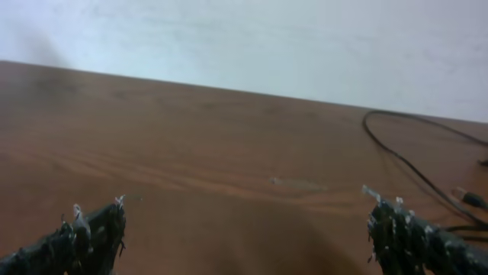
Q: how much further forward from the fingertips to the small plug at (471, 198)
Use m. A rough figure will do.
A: 0.21 m
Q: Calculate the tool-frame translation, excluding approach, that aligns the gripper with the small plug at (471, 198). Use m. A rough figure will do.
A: Right by 0.32 m, down by 0.15 m
